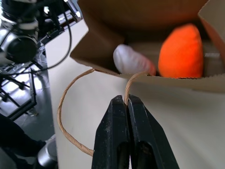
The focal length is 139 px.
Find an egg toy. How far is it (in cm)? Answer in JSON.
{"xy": [131, 61], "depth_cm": 23.6}
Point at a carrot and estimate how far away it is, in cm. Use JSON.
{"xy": [181, 51], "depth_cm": 19.7}
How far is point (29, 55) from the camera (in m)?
0.306
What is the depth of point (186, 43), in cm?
19.6
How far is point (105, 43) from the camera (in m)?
0.273
